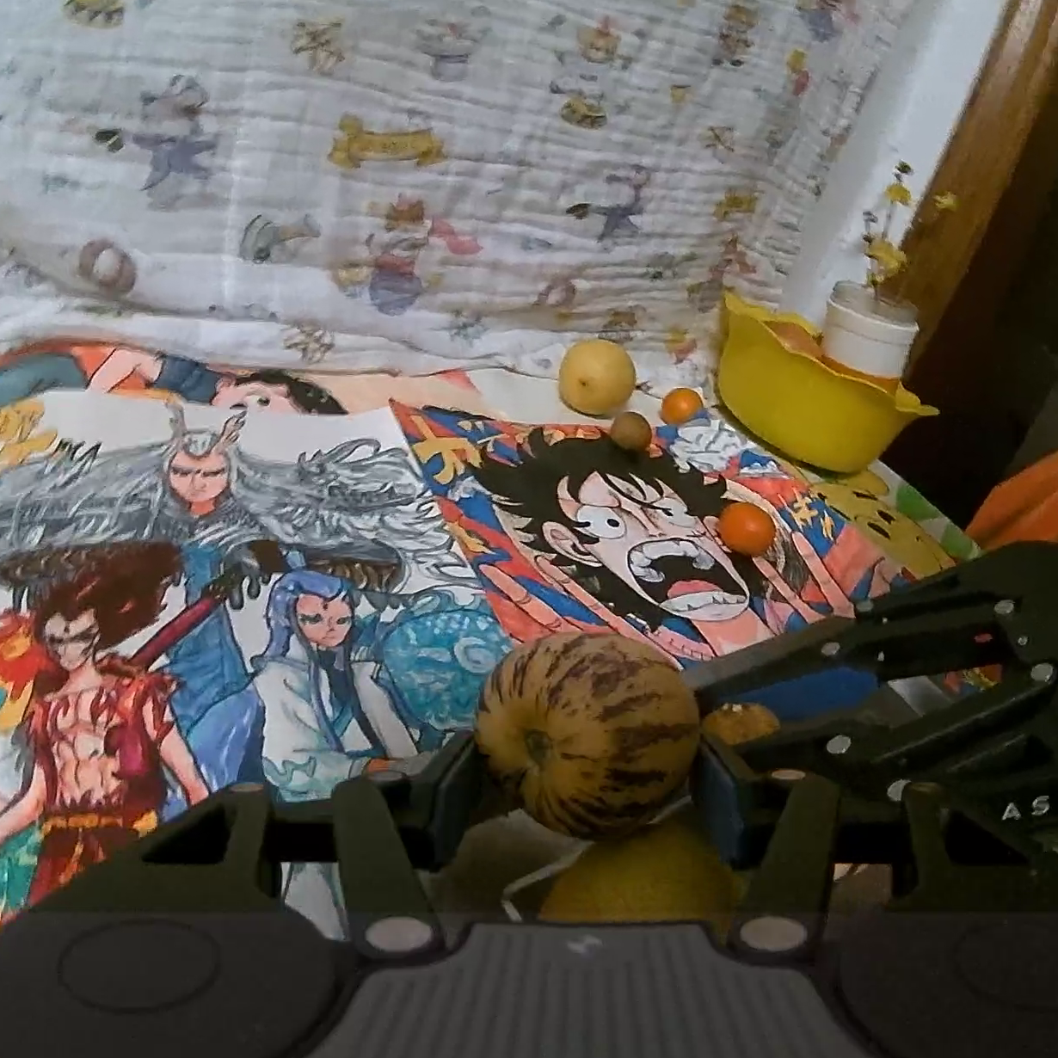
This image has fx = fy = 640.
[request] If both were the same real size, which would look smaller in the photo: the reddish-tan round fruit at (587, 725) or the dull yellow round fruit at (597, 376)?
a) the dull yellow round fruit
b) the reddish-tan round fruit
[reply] a)
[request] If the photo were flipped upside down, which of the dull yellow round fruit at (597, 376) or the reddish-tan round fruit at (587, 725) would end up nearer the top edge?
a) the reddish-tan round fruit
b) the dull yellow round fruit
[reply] a)
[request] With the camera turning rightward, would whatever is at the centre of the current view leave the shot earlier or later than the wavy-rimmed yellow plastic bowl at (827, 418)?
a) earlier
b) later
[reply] a)
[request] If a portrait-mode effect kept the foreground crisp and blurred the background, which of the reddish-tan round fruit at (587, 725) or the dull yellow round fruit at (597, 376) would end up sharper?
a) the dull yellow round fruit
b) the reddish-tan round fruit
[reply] b)
